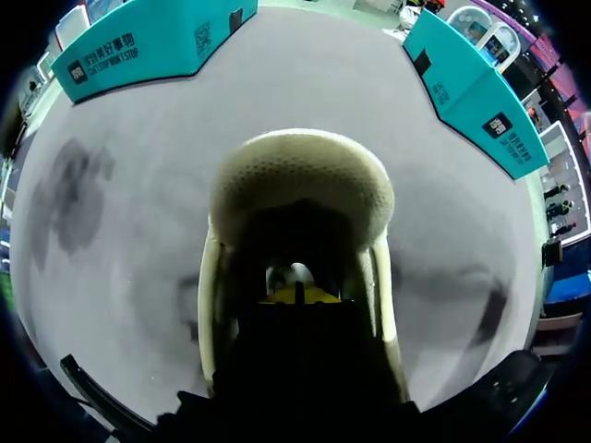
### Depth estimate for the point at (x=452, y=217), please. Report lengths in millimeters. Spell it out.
One hundred eighty-four millimetres.

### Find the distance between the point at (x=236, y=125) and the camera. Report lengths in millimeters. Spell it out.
One hundred sixty-eight millimetres.

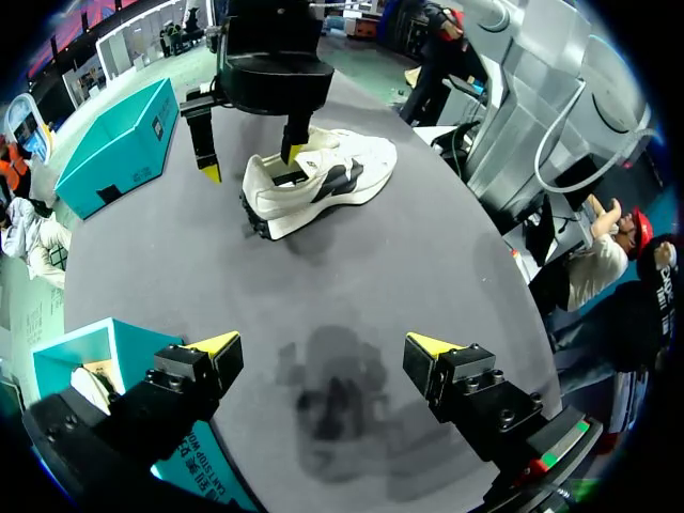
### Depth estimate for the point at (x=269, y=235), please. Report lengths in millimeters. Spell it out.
Three hundred twenty-three millimetres.

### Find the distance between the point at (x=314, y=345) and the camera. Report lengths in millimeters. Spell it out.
Two hundred seventy-three millimetres.

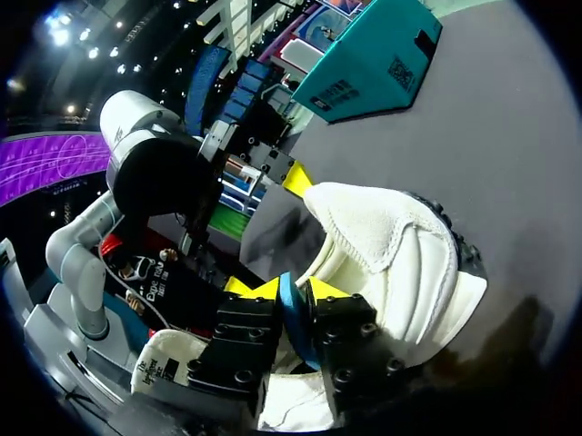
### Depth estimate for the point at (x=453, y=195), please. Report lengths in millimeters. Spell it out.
One hundred twenty-six millimetres.

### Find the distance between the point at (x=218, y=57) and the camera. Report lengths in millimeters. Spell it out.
Four thousand two hundred twenty-six millimetres.

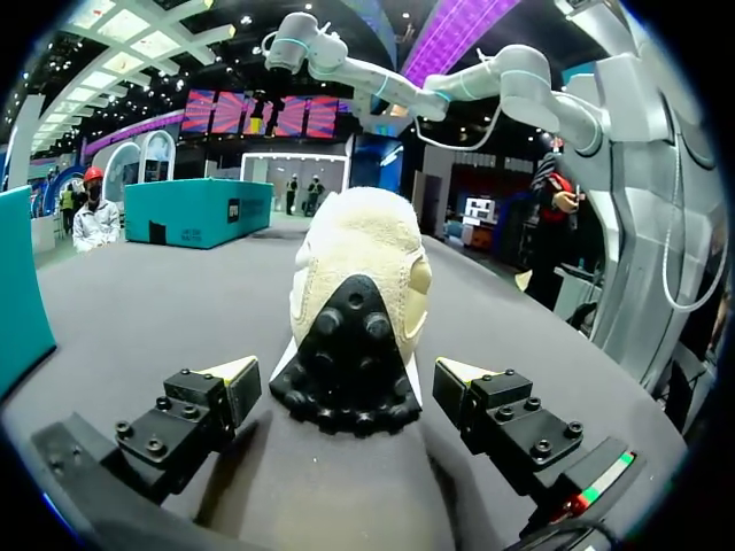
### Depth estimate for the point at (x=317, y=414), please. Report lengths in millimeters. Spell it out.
One hundred twelve millimetres.

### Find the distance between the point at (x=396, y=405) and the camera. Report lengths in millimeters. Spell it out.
One hundred fifteen millimetres.

